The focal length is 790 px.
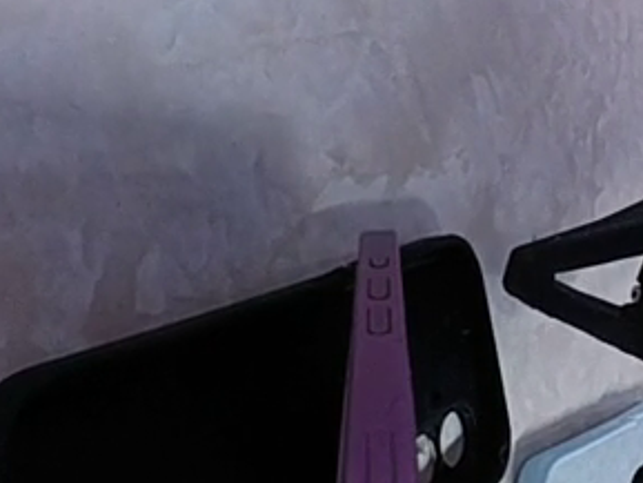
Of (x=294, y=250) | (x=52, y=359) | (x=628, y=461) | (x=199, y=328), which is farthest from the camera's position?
(x=628, y=461)

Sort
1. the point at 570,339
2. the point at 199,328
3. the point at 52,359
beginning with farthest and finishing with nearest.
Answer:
the point at 570,339 → the point at 199,328 → the point at 52,359

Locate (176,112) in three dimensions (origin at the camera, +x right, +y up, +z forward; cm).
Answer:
(-3.1, 2.7, 16.4)

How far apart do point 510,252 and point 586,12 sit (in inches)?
6.57

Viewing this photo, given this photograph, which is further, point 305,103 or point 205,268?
point 305,103

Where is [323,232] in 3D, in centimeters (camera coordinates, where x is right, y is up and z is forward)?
(0.1, 0.2, 19.5)

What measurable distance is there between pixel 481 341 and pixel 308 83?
9.1 cm

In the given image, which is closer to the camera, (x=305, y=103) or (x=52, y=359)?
(x=52, y=359)

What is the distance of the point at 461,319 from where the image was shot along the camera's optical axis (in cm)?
22.5

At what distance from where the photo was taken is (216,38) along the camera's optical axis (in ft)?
0.573

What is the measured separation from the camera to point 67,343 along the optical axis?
0.451 ft

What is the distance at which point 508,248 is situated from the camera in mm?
266

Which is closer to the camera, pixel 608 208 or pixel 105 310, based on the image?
pixel 105 310

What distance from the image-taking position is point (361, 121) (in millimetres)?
212

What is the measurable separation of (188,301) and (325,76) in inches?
2.96

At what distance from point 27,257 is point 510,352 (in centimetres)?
17.4

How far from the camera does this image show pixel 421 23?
242 mm

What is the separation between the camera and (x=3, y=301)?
0.422ft

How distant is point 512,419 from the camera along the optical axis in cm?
25.5

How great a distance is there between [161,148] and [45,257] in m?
0.036

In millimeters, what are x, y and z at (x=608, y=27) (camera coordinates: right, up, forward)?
(152, 113, 388)

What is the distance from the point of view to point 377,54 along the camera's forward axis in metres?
0.222

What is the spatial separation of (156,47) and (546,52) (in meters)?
0.208
